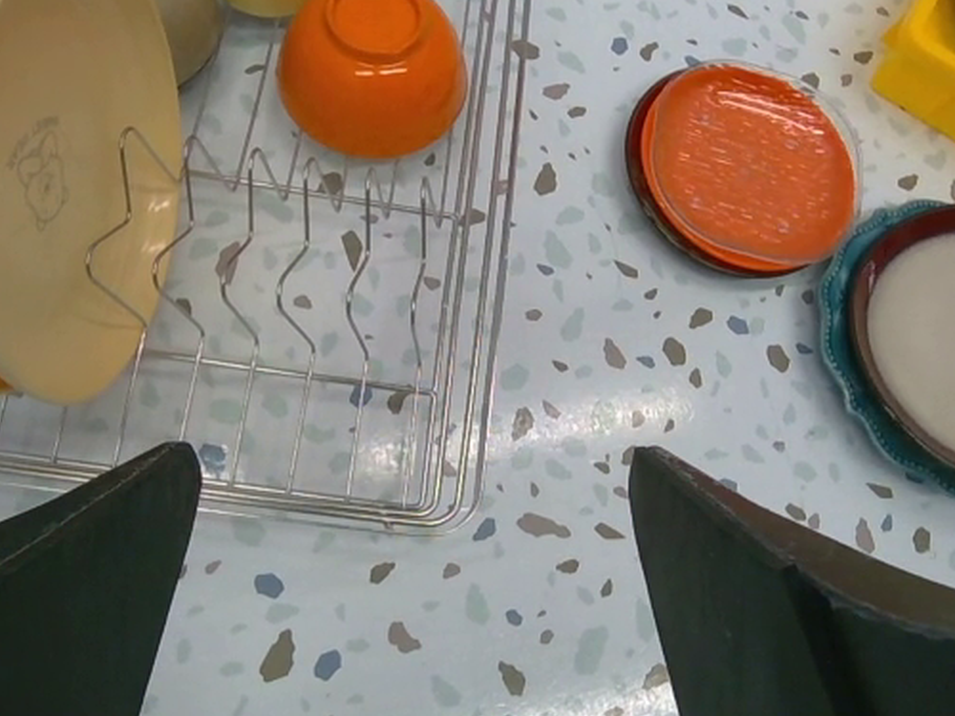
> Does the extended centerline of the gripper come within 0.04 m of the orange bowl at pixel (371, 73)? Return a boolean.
false
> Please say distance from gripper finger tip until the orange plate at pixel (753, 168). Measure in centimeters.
42.7 cm.
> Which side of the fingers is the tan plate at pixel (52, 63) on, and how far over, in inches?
Best guess: 6.3 in left.
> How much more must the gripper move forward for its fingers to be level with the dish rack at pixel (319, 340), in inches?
I'd say 8.2 in.
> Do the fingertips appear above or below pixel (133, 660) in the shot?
The fingertips appear above pixel (133, 660) in the shot.
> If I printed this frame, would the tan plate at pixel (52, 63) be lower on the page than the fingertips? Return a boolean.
False.
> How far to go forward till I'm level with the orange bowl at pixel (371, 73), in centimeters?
Approximately 29.8 cm.
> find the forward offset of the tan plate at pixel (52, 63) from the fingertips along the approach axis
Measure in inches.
Around 8.5 in forward.
